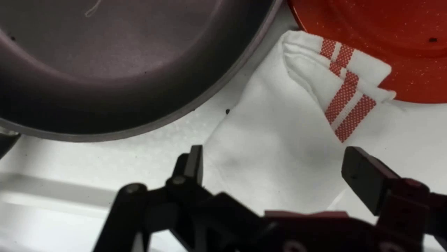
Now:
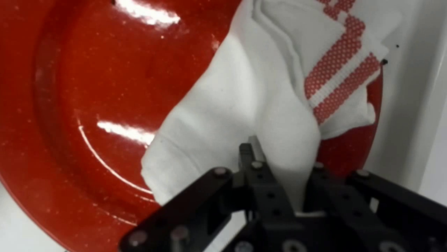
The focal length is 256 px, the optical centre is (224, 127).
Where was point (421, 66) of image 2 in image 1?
out of view
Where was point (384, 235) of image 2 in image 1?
on the gripper
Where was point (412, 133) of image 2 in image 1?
out of view
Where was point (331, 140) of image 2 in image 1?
out of view
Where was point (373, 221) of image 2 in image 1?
on the gripper
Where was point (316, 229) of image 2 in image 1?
on the gripper
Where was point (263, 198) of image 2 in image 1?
on the gripper
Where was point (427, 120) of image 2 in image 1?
out of view
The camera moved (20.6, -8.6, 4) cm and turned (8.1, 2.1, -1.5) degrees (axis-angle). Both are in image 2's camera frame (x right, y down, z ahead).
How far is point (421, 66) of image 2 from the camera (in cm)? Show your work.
Same point in image 1: out of view, so can't triangulate
Depth by eye ≈ 17.4 cm
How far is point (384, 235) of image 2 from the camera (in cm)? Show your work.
Same point in image 1: it moves with the camera, so can't triangulate
Depth by eye ≈ 7.7 cm
